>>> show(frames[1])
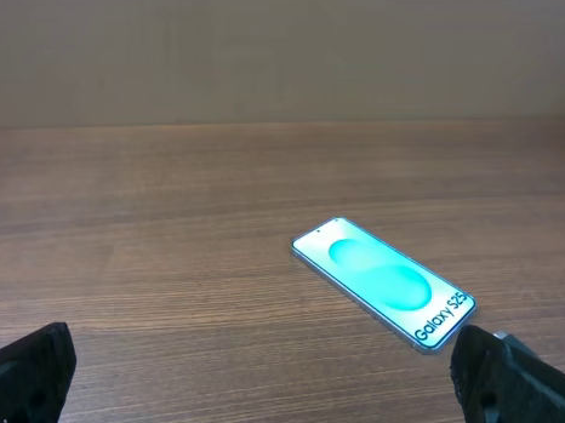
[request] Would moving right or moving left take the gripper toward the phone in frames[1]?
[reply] right
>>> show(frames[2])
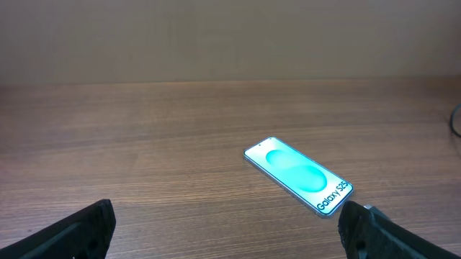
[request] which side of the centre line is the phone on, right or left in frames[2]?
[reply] right
